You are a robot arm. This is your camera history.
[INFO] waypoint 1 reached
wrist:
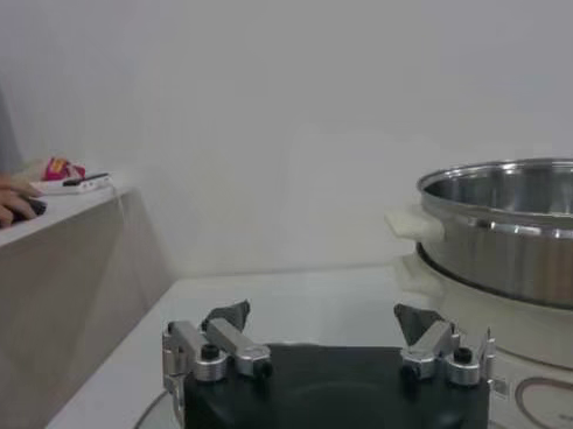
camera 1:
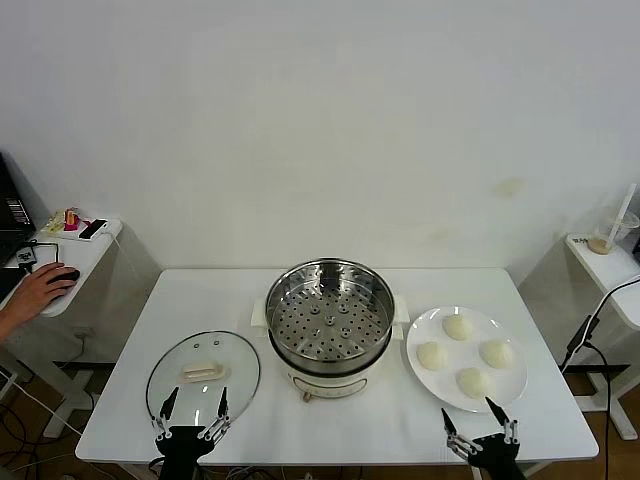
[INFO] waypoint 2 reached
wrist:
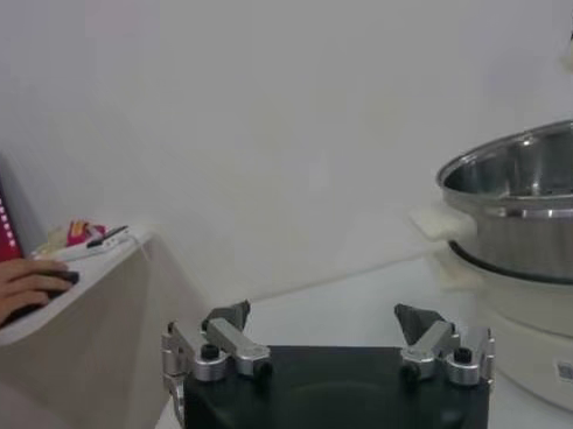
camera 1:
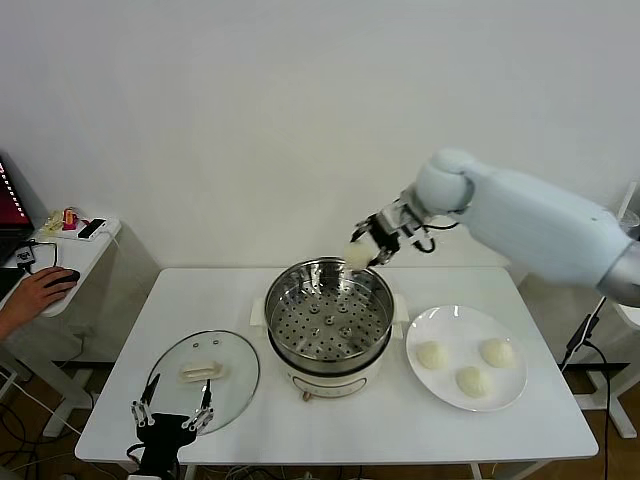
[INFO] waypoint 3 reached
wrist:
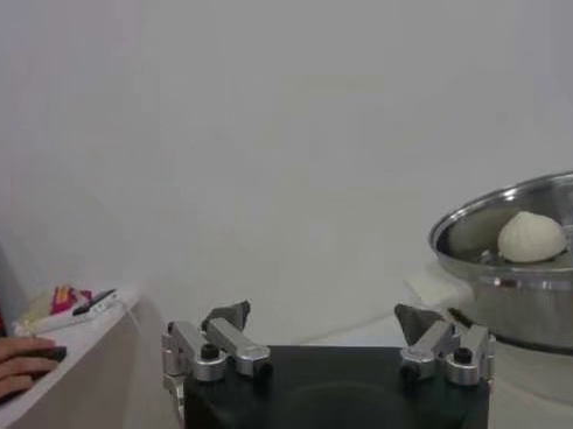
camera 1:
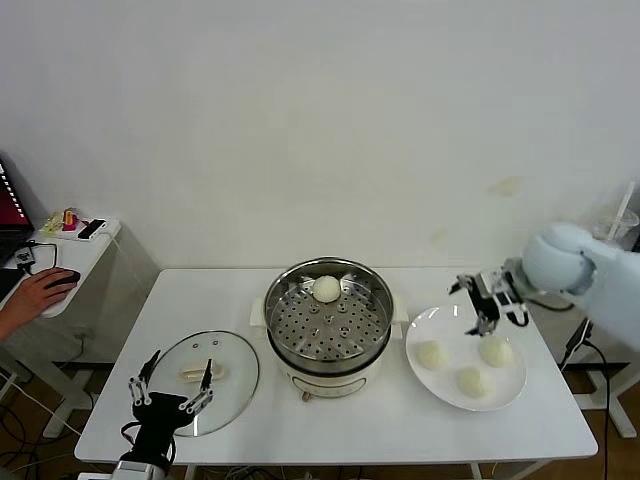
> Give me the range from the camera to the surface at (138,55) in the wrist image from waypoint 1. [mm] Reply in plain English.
The picture puts the surface at (138,55) in the wrist image from waypoint 1 at a depth of 705mm.
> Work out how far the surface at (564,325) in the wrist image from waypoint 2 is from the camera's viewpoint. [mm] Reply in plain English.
From where the picture was taken, the surface at (564,325) in the wrist image from waypoint 2 is about 311mm away.
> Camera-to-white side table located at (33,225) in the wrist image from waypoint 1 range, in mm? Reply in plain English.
The depth at the white side table located at (33,225) in the wrist image from waypoint 1 is 524mm.
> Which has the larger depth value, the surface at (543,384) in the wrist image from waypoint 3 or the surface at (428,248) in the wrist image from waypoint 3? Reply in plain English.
Ranking the surface at (543,384) in the wrist image from waypoint 3 and the surface at (428,248) in the wrist image from waypoint 3 by depth, the farther comes out as the surface at (428,248) in the wrist image from waypoint 3.
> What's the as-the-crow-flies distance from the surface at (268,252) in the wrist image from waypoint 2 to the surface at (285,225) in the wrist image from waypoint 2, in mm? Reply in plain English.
The segment joining the surface at (268,252) in the wrist image from waypoint 2 and the surface at (285,225) in the wrist image from waypoint 2 has a length of 66mm.
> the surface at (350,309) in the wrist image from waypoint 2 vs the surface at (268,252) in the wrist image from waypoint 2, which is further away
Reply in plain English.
Of the pair the surface at (350,309) in the wrist image from waypoint 2 and the surface at (268,252) in the wrist image from waypoint 2, the one farther out is the surface at (268,252) in the wrist image from waypoint 2.
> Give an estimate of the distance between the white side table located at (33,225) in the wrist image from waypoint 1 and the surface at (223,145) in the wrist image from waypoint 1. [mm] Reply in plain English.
The segment joining the white side table located at (33,225) in the wrist image from waypoint 1 and the surface at (223,145) in the wrist image from waypoint 1 has a length of 331mm.
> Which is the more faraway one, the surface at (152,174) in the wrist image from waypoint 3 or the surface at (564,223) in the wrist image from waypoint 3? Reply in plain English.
Comparing how far the surface at (152,174) in the wrist image from waypoint 3 and the surface at (564,223) in the wrist image from waypoint 3 are from the camera, the farther is the surface at (152,174) in the wrist image from waypoint 3.
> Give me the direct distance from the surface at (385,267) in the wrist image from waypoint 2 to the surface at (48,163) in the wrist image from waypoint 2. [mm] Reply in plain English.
A straight line from the surface at (385,267) in the wrist image from waypoint 2 to the surface at (48,163) in the wrist image from waypoint 2 would be 681mm long.
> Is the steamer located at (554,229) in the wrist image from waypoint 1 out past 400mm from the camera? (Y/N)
N.
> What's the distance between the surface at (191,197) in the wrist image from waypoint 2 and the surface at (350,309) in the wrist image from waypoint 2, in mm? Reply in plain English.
Taking depth into account, the surface at (191,197) in the wrist image from waypoint 2 and the surface at (350,309) in the wrist image from waypoint 2 are 365mm apart.
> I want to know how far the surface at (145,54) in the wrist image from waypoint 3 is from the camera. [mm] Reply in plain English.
The depth at the surface at (145,54) in the wrist image from waypoint 3 is 668mm.
